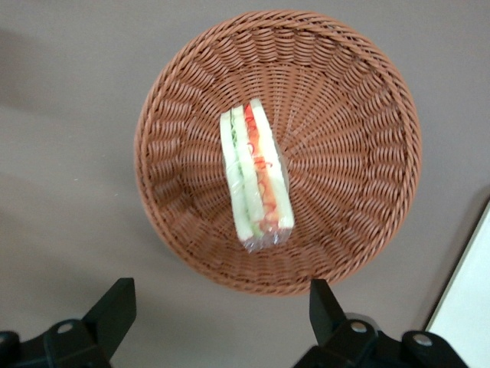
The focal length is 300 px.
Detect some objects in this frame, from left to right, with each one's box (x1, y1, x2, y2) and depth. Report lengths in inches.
brown wicker basket: [135, 11, 421, 295]; 13.1 in
wrapped sandwich: [220, 99, 294, 251]; 9.6 in
white flat panel: [428, 204, 490, 368]; 15.2 in

